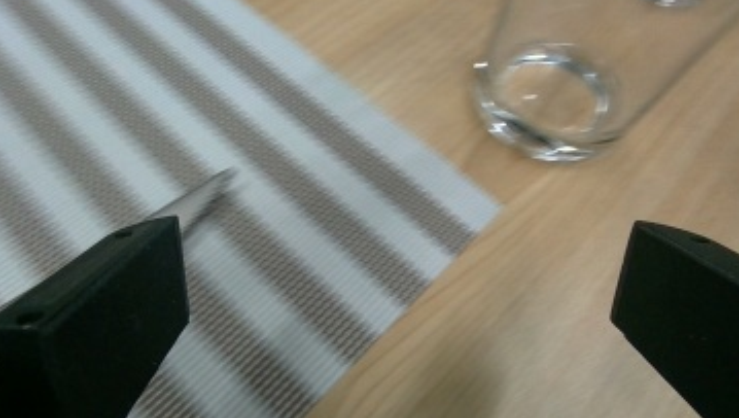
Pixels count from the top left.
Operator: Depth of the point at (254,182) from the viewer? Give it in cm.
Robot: About 14.8 centimetres.
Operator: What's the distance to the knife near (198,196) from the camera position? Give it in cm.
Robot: About 13.8 centimetres.
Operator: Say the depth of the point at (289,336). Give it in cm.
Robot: About 12.5 centimetres.
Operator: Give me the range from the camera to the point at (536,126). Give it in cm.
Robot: About 16.2 centimetres.
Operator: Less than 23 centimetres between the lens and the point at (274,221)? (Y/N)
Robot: Y.
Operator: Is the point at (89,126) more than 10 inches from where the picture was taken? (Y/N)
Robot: N.
